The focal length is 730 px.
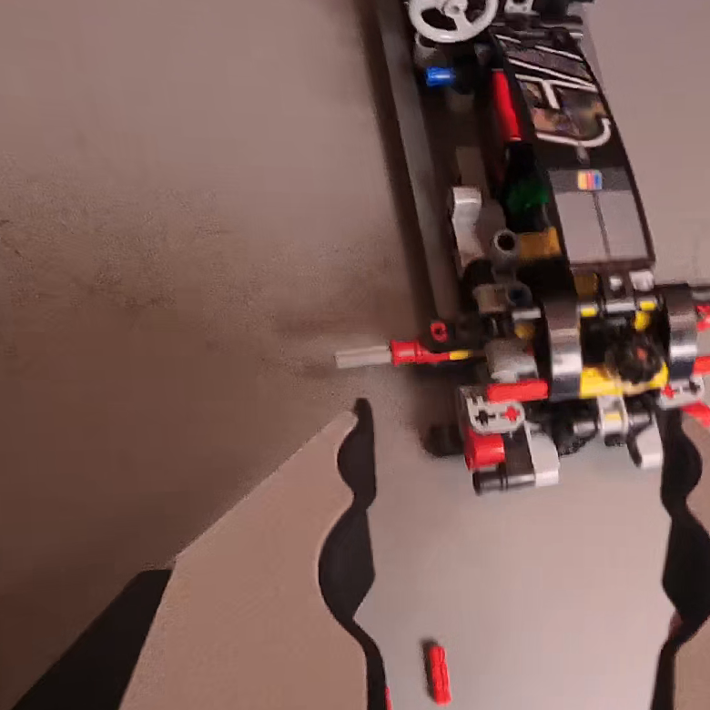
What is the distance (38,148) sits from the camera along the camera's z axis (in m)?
0.247

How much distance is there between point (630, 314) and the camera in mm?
177

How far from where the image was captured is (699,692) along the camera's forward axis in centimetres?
6.5

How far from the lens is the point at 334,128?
0.835 feet

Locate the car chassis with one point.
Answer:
[523,138]

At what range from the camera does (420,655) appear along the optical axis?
0.637 feet

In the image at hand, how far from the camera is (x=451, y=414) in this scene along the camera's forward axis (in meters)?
0.220

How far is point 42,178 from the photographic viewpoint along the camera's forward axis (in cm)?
24.4

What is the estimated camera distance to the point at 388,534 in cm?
20.7
